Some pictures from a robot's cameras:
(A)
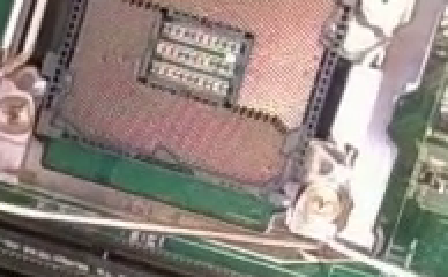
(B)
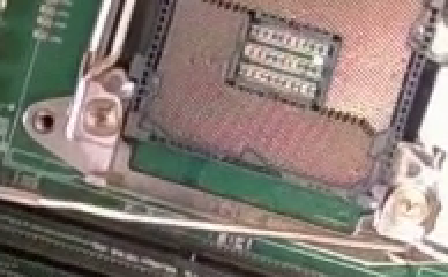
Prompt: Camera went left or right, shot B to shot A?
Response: Right

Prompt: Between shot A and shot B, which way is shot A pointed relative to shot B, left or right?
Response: Right

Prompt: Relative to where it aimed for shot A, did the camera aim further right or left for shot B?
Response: Left

